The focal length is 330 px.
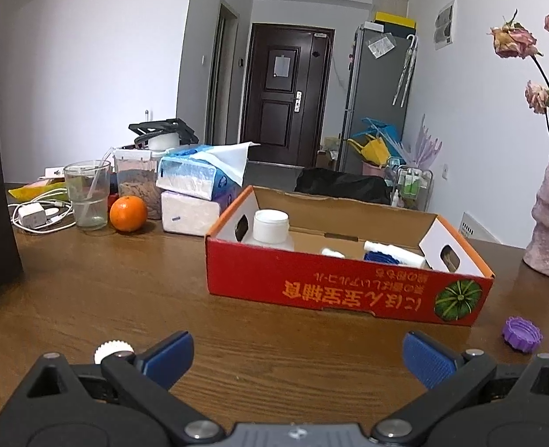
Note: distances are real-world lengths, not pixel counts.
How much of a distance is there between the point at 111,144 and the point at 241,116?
2263mm

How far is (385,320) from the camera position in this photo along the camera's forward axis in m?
0.335

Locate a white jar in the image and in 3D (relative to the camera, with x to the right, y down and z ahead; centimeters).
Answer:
(271, 225), at (-0.4, 0.3, 39.1)

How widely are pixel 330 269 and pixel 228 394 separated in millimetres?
158

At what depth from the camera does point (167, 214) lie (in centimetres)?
49.4

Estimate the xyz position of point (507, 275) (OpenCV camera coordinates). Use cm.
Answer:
(40.9, 8.4, 47.0)

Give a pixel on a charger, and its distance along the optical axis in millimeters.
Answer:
[35,216], 473 millimeters

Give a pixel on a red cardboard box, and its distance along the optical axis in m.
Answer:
(345, 287), 0.330 m

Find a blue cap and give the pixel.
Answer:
[382, 256]

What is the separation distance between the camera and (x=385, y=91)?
2.696m

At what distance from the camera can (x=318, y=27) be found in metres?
3.974

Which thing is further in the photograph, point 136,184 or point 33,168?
point 33,168

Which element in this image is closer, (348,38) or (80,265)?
(80,265)

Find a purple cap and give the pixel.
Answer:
(522, 334)

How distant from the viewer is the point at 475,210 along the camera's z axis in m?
1.318

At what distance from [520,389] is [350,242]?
477mm

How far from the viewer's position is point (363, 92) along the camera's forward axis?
8.954 feet

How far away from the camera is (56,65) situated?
8.038 feet

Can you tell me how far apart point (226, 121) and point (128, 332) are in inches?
151.50

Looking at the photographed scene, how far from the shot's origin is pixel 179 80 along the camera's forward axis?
2.491 m

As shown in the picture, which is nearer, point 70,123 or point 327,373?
point 327,373

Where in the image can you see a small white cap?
(112, 350)

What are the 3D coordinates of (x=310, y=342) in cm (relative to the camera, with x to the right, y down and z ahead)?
(3.3, 11.2, 29.8)
